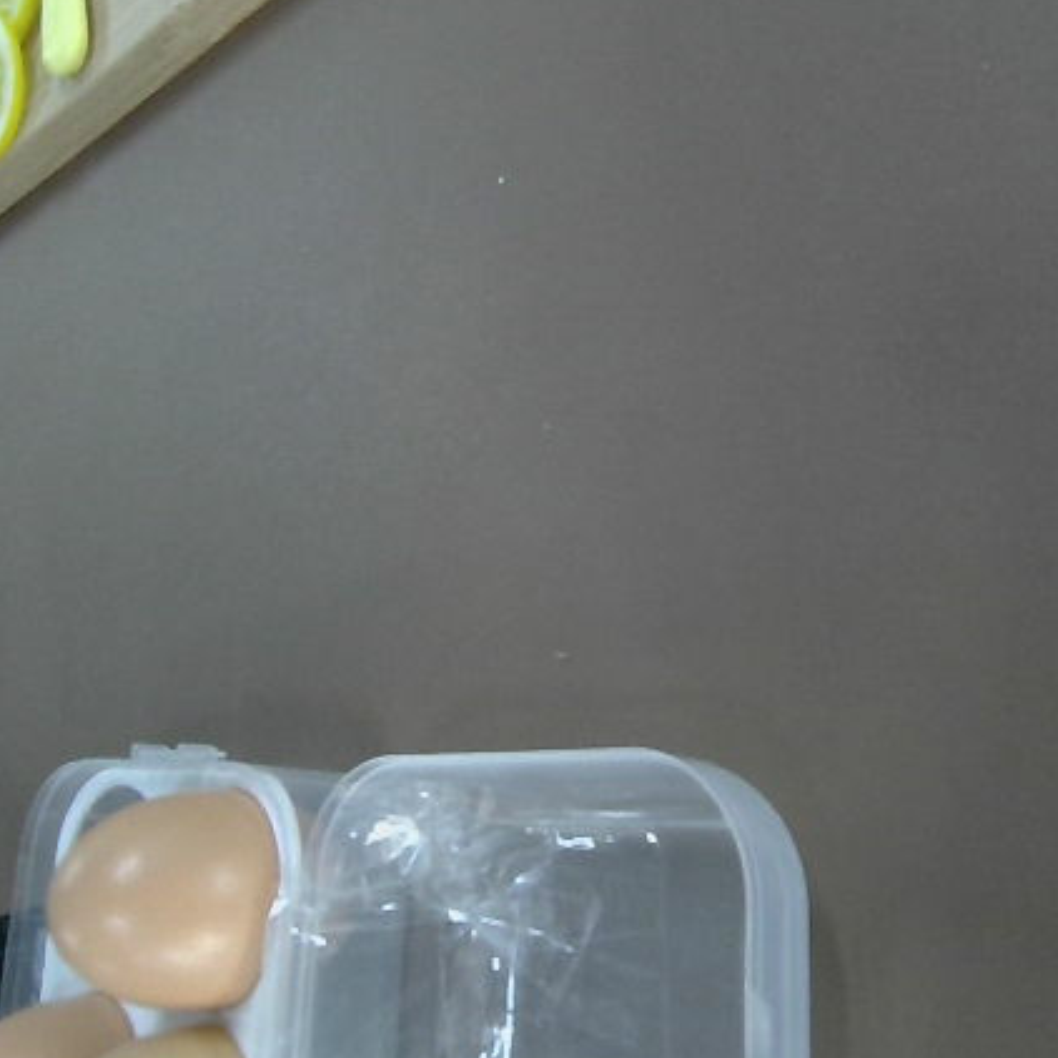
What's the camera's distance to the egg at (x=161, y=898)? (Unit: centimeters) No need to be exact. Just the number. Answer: 22
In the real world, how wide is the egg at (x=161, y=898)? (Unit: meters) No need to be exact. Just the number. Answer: 0.04
